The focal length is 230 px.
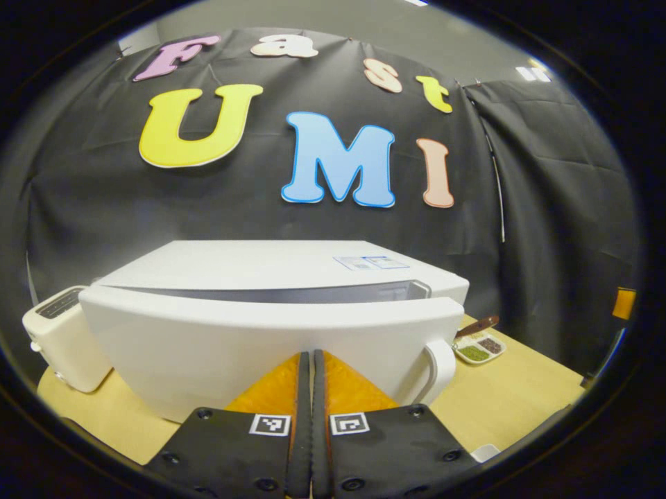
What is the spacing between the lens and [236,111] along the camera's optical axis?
455 mm

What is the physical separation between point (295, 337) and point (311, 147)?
58.9cm

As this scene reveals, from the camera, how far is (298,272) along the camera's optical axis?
0.241 m

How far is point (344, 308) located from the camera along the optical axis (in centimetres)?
14.5

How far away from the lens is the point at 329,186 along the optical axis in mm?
599

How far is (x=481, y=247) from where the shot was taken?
85.9cm

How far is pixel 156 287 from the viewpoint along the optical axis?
5.73 inches

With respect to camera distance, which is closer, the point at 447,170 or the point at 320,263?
the point at 320,263

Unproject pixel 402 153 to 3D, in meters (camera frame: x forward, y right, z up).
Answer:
(0.699, 0.257, 0.387)

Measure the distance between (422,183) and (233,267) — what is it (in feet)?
2.402

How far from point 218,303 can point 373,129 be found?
2.455 ft

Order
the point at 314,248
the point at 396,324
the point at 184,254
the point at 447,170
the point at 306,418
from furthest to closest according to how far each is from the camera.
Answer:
the point at 447,170
the point at 314,248
the point at 184,254
the point at 396,324
the point at 306,418

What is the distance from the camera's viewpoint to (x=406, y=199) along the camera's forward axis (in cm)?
70.8

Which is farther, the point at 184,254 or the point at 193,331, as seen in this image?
the point at 184,254

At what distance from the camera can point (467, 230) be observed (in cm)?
82.6

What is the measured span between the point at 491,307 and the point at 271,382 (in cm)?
122.0

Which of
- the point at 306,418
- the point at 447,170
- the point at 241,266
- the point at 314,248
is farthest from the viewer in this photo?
the point at 447,170

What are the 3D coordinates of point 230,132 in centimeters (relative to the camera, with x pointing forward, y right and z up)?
(46.0, -25.8, 35.5)

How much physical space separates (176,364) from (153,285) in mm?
86

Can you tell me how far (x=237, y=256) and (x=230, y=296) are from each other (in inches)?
5.05

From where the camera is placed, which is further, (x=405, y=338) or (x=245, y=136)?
(x=245, y=136)

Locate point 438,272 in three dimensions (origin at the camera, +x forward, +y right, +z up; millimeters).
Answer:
(276, 145, -35)

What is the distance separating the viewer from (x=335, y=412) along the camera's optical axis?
7.0cm
